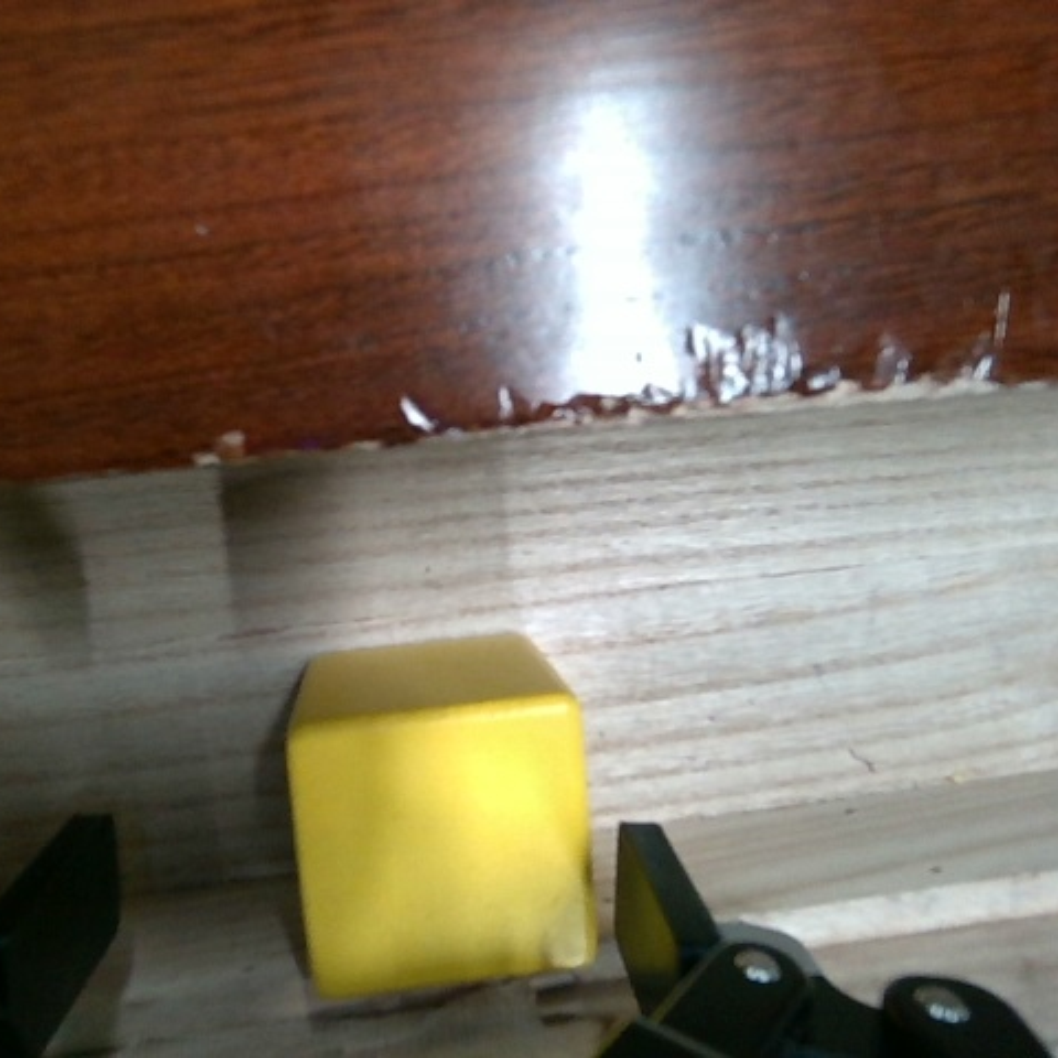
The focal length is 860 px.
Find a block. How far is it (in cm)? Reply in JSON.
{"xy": [437, 765], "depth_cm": 14.2}
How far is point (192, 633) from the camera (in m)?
0.183
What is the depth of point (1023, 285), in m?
0.100
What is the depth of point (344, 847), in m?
0.142
